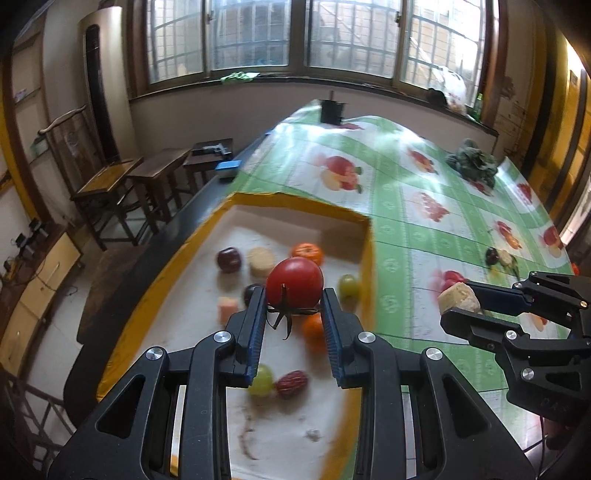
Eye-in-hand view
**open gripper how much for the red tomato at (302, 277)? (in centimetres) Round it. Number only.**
3

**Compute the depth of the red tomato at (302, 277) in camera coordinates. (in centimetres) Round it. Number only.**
11

